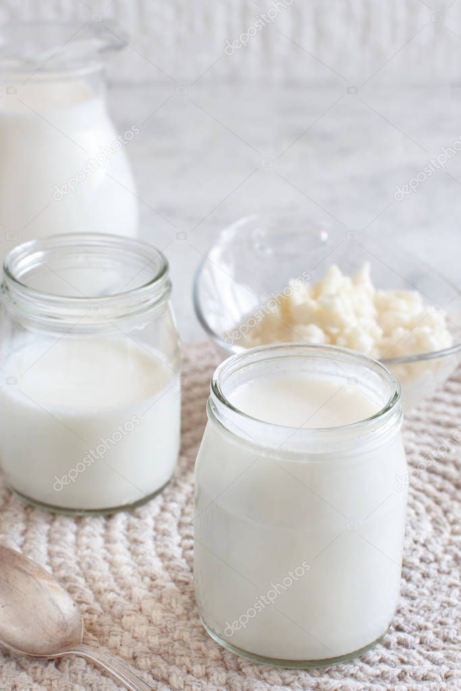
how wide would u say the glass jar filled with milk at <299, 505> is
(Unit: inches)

approx. 2.6 inches

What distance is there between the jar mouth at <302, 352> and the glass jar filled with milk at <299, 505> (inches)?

approx. 2.5 inches

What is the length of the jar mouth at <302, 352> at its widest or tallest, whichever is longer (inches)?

approx. 2.4 inches

